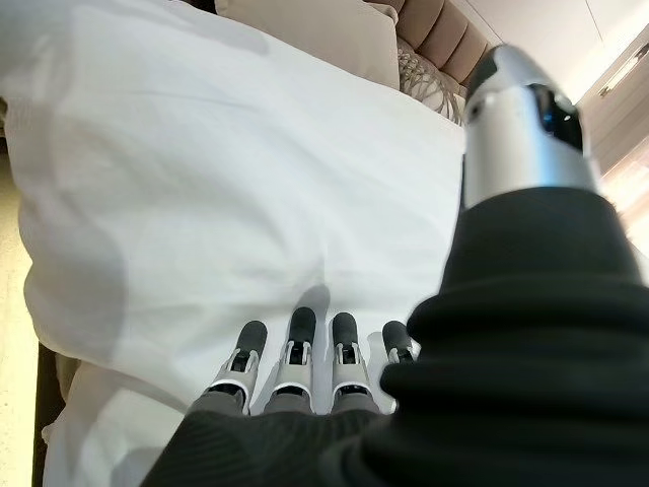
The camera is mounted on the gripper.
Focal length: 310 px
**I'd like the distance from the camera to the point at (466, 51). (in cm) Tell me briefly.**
The point at (466, 51) sits about 134cm away.

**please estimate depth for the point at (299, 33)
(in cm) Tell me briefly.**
Roughly 72cm from the viewpoint.

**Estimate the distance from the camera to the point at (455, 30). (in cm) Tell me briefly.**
126cm.

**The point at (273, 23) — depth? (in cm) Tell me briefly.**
Close to 68cm.

